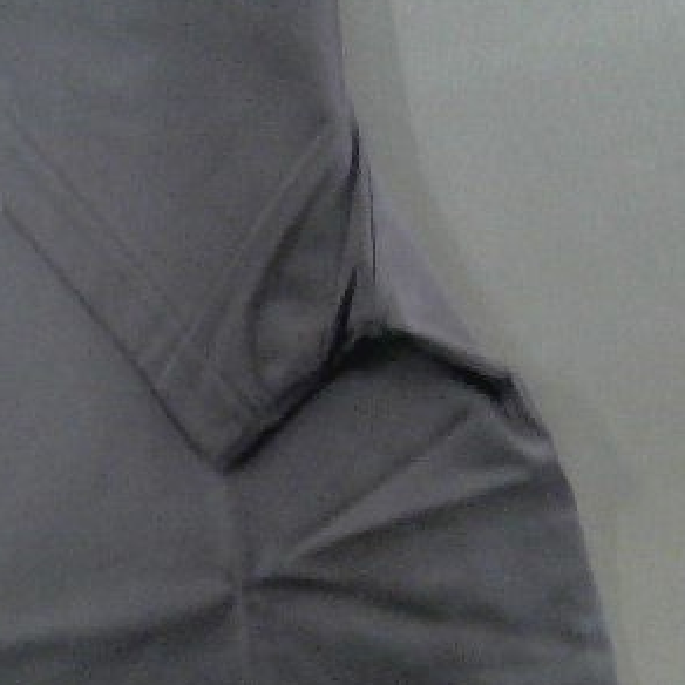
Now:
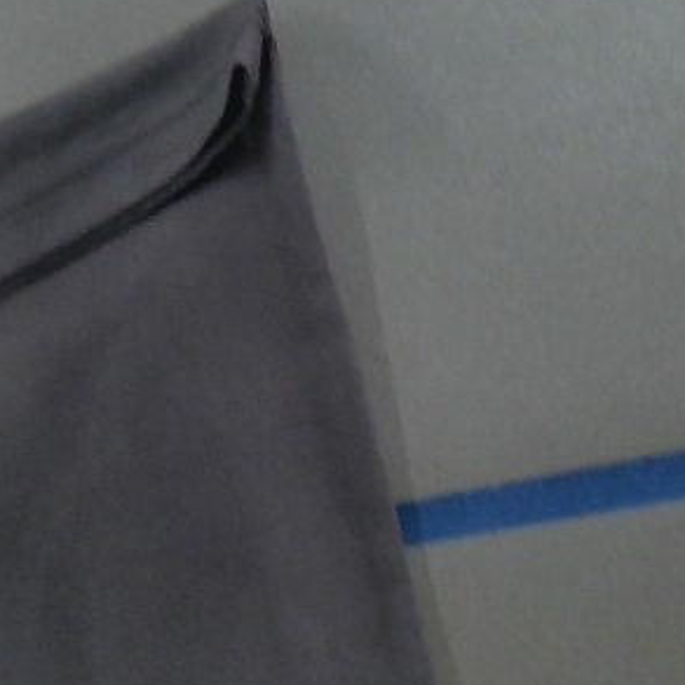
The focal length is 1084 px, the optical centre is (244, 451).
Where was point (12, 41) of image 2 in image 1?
out of view
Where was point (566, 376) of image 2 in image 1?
out of view
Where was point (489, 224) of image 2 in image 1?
out of view
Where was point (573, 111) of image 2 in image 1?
out of view
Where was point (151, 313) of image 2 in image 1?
out of view
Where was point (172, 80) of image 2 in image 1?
out of view
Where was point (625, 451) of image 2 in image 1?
out of view
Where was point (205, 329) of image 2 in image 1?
out of view
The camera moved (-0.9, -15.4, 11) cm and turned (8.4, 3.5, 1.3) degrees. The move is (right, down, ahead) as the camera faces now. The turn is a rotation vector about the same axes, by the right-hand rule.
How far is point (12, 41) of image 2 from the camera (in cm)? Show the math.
In image 1: out of view, so can't triangulate
Depth: about 27.2 cm
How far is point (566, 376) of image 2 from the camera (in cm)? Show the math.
In image 1: out of view, so can't triangulate
Depth: about 22.4 cm
